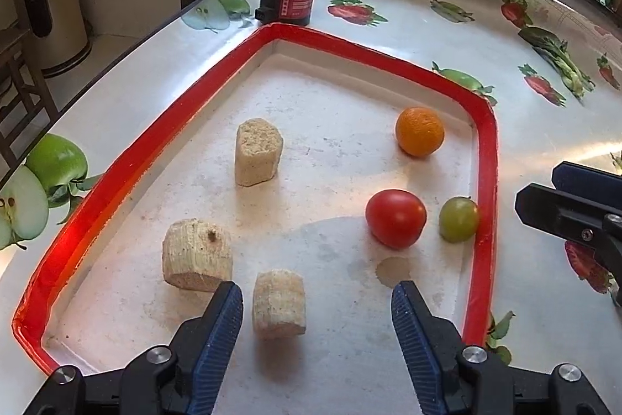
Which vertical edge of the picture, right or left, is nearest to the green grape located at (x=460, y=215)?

right

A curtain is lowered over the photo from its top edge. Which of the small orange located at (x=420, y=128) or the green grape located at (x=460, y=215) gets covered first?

the small orange

